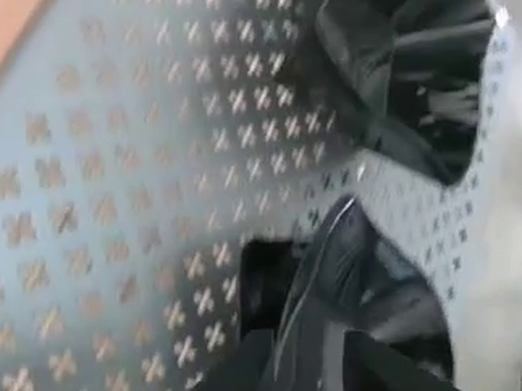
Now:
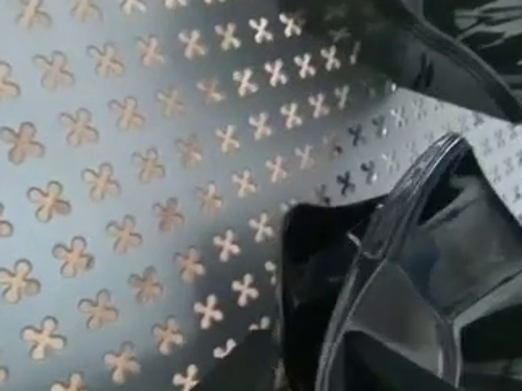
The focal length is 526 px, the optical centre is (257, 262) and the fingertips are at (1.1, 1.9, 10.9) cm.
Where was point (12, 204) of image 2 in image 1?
[38, 217]
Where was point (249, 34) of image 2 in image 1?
[253, 101]
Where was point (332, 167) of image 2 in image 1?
[305, 205]
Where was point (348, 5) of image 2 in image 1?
[325, 85]
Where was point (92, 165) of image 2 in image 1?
[99, 194]
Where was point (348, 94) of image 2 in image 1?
[323, 149]
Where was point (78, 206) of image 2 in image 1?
[83, 224]
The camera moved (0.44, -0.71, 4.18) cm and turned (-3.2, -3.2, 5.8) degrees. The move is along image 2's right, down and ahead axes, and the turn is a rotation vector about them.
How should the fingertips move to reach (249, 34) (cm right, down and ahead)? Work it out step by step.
In image 1: (253, 101)
Lens distortion: small
Without the rotation = (253, 101) rotated by (3.2, 3.2, -5.8) degrees = (264, 68)
Parallax in y = 68 - 34 = 34 px
Pixels from centre = 68 - 262 = -194 px
Depth = (focal length · move down - pixels from centre · move ahead) / parallax = (526 · (-0.71) - (-194) · 4.18) / 34 = (-373.46 - (-810.92)) / 34 = 437.46 / 34 = 12.9 cm
Right of the camera = (x - centre x) · depth / focal length = (249 - 257) · 12.9 / 526 = -0.2 cm
Down from the camera = (y - centre y) · depth / focal length = (34 - 262) · 12.9 / 526 = -5.6 cm
Offset = (right, down, depth) - fingertips = (-0.2, -5.6, 12.9) - (1.1, 1.9, 10.9) = (-1.3, -7.5, 2.0) cm
Between the fingers? no
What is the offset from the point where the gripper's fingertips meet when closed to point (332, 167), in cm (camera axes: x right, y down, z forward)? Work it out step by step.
In image 1: (305, 205)
Lens distortion: small
Without the rotation = (305, 205) rotated by (3.2, 3.2, -5.8) degrees = (328, 169)
Parallax in x = 328 - 332 = -4 px, too small to triangulate
Depth ≈ 14.5 cm
Right of the camera = (x - centre x) · depth / focal length = (332 - 257) · 14.5 / 526 = 2.1 cm
Down from the camera = (y - centre y) · depth / focal length = (167 - 262) · 14.5 / 526 = -2.6 cm
Offset = (right, down, depth) - fingertips = (2.1, -2.6, 14.5) - (1.1, 1.9, 10.9) = (1.0, -4.5, 3.6) cm
Between the fingers? no
